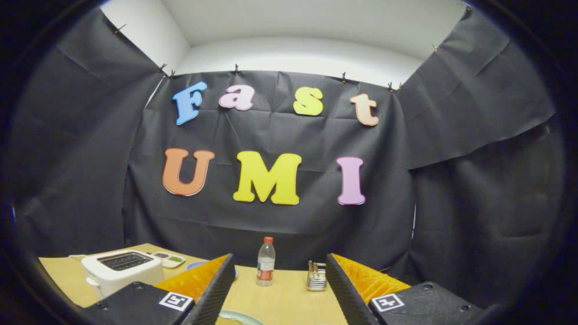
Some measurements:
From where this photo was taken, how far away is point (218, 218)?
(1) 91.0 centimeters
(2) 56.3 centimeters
1
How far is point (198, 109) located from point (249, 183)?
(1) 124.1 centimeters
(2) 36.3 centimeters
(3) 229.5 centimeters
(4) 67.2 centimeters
4
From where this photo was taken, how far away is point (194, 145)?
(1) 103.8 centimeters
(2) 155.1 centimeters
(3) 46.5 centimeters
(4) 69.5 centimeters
1
